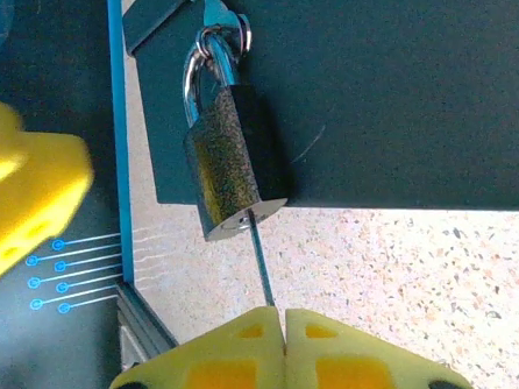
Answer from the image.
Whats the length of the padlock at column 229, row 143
I'd guess 2.0 inches.
